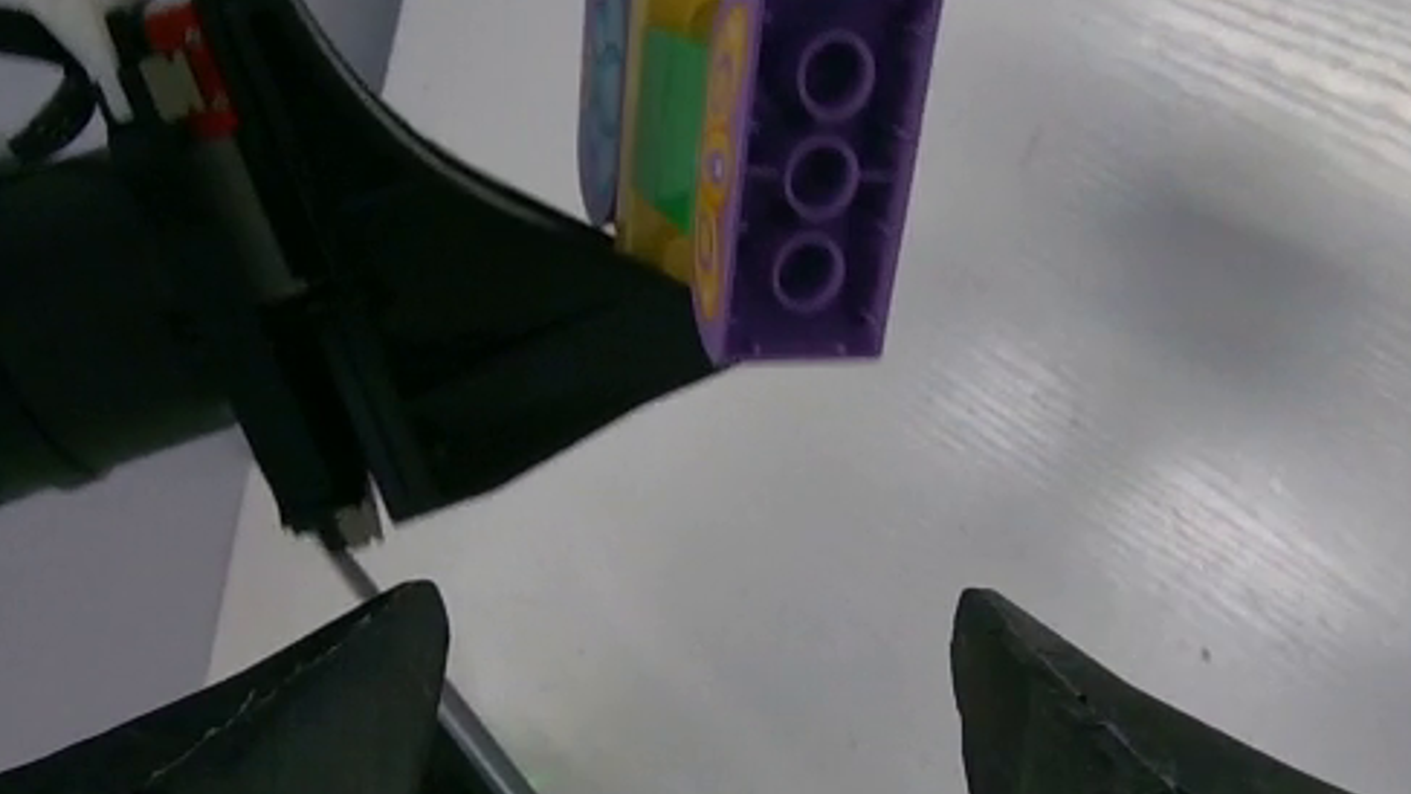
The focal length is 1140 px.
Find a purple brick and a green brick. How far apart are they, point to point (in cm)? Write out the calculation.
Purple brick: at (824, 50), depth ≈ 17.3 cm
Green brick: at (670, 102), depth ≈ 21.7 cm
Gap in the image plane ≈ 2.7 cm
Depth gap = 21.7 - 17.3 = 4.4 cm
Total distance = √(gap in the image plane² + depth gap²) = √(2.7² + 4.4²) = 5.2 cm
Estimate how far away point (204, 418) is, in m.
0.20
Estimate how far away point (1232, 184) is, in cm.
30.8
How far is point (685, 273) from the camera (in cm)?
23.2
